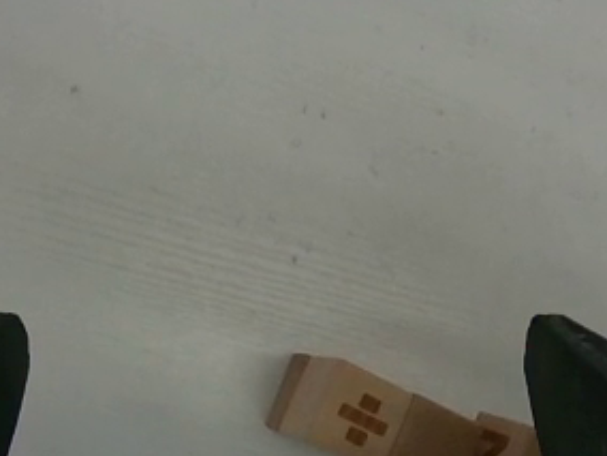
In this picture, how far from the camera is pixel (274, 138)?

Around 32.4 cm.

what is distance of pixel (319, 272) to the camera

It's roughly 32.4 cm from the lens.

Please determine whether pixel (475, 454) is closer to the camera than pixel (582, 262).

yep

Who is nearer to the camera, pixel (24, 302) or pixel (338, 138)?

Closer: pixel (24, 302)

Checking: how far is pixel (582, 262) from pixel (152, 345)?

Around 19.2 cm.

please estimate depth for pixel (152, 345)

Roughly 29.9 cm.

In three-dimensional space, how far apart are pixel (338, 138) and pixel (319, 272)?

They're about 5.5 cm apart.

